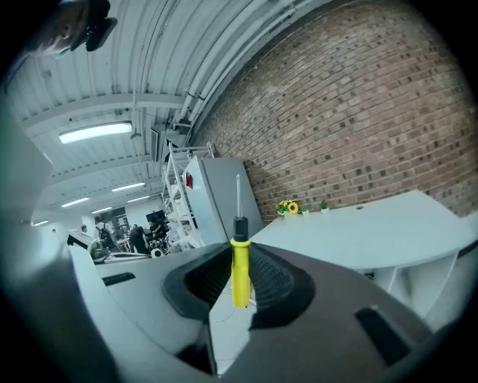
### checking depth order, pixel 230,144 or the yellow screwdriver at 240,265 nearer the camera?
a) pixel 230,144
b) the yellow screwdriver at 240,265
b

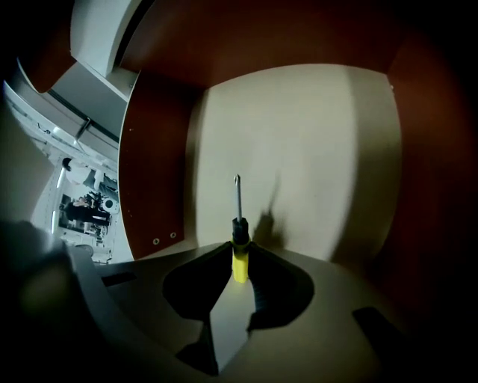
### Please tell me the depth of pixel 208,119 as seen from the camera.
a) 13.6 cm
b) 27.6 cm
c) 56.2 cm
a

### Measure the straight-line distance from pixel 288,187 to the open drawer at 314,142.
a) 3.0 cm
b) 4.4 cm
b

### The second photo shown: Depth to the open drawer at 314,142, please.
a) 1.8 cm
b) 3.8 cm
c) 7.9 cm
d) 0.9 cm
c

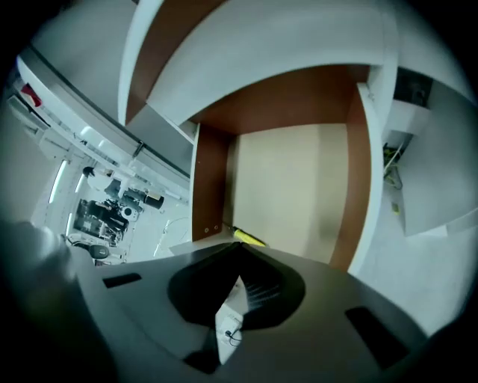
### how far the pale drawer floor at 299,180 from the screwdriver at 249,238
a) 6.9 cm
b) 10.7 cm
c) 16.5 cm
c

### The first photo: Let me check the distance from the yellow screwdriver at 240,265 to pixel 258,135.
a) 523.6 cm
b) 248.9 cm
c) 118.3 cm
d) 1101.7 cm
c

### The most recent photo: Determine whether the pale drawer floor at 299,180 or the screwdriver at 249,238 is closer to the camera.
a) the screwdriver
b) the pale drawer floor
b

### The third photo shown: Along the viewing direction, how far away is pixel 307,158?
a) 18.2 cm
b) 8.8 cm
a

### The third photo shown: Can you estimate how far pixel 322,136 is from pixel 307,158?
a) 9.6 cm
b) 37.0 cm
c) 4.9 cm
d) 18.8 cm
c

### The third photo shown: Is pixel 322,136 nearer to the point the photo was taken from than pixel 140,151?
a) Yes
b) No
a

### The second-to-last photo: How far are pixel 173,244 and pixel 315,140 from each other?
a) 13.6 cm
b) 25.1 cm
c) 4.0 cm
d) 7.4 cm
b

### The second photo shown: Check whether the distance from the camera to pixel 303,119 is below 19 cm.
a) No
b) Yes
b

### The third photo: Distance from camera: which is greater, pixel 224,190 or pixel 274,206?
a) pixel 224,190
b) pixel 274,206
a

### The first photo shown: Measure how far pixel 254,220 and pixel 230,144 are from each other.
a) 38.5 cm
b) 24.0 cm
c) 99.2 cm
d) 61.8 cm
c

